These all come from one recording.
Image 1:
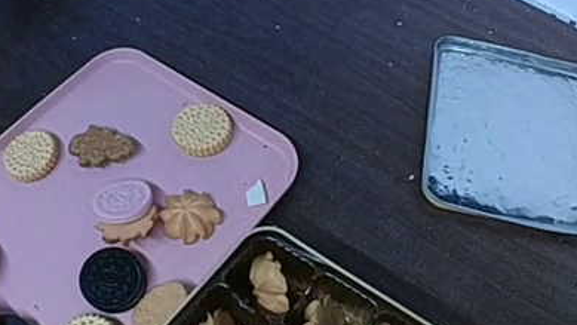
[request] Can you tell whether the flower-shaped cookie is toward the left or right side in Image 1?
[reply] left
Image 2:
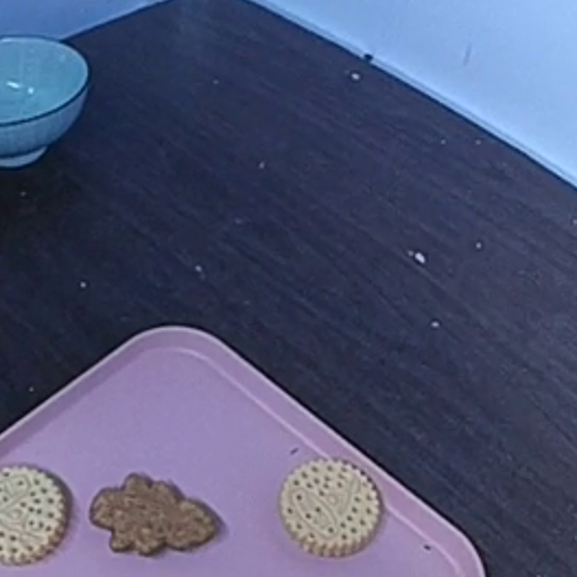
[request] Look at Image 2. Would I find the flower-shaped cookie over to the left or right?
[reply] left
